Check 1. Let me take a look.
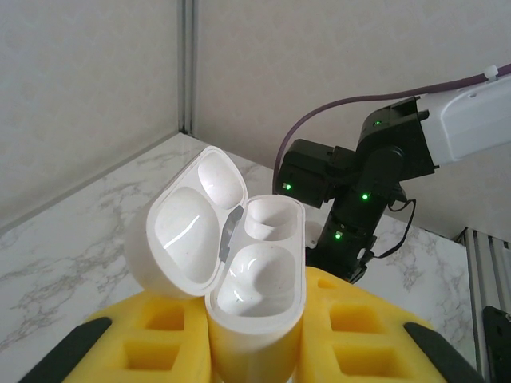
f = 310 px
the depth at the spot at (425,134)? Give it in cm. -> ~27.3 centimetres.
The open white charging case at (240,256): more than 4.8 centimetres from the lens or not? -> Yes.
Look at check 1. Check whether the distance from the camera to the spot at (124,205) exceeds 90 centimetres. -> No.
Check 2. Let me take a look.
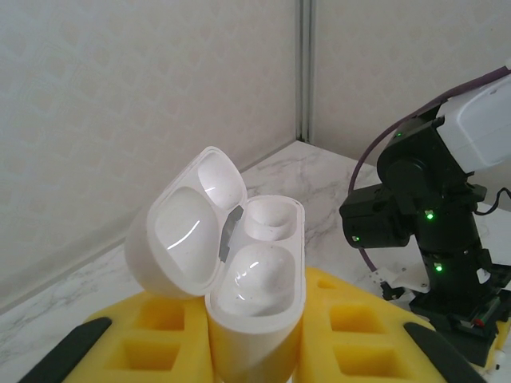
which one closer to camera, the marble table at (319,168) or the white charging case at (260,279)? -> The white charging case.
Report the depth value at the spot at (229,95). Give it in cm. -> ~65.0 centimetres.
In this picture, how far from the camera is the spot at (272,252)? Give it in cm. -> ~7.9 centimetres.
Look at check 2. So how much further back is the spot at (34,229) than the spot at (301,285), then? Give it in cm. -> ~39.5 centimetres.
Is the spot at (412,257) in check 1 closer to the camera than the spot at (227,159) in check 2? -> No.
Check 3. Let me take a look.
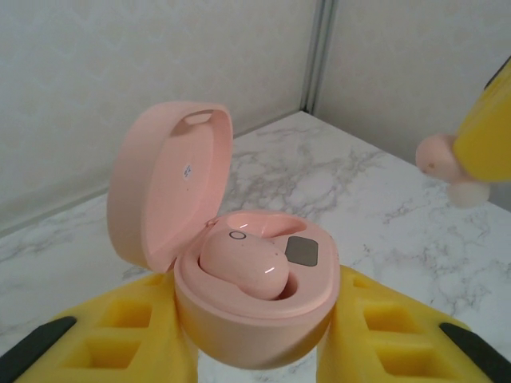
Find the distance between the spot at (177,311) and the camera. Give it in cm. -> ~6.9 centimetres.
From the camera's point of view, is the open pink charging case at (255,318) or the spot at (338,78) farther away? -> The spot at (338,78).
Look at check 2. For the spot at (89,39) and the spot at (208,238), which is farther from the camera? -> The spot at (89,39).
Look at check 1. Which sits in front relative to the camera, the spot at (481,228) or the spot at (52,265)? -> The spot at (52,265).
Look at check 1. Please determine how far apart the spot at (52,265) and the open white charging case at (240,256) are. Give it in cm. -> ~48.6 centimetres.
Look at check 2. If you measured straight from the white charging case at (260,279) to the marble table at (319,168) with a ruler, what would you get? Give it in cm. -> ~65.6 centimetres.
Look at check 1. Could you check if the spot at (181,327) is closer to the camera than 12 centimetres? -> Yes.
